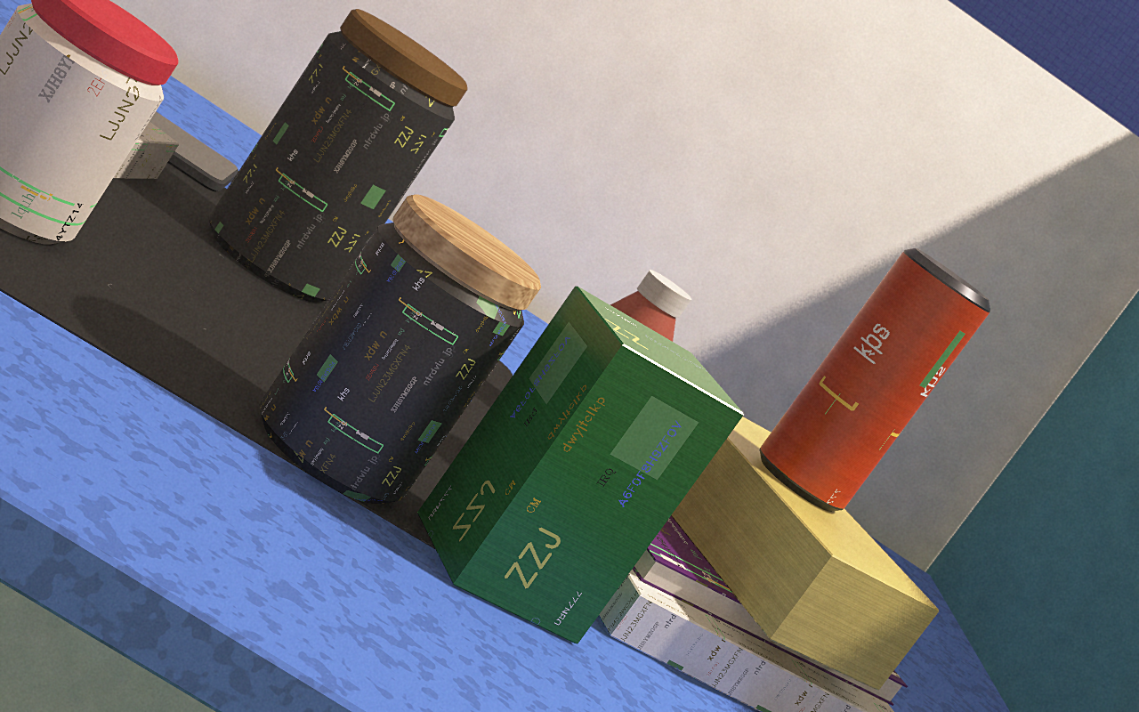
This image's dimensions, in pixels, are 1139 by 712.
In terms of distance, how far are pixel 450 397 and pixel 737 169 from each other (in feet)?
2.292

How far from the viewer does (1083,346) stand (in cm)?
162.4

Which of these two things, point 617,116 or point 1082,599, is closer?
point 1082,599

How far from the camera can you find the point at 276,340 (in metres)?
1.079

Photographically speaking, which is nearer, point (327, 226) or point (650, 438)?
point (650, 438)

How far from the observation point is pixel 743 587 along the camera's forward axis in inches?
40.45

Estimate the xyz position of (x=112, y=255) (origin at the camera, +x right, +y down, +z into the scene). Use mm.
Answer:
(-224, -49, 1032)

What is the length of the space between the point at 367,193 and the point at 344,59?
7.4 centimetres

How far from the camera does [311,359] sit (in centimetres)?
92.3

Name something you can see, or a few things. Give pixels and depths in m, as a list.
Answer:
- can [874,380]: 1.049 m
- box [802,565]: 1.002 m

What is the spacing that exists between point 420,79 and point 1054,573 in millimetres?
589

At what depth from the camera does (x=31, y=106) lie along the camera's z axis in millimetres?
941

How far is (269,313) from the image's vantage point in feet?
3.659

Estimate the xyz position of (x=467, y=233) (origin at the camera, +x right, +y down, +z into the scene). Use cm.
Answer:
(-4.5, -5.4, 93.3)

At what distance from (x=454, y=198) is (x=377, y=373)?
680 mm

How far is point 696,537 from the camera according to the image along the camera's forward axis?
1071mm

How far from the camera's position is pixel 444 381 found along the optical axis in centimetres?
91.7

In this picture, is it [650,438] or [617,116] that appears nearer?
[650,438]
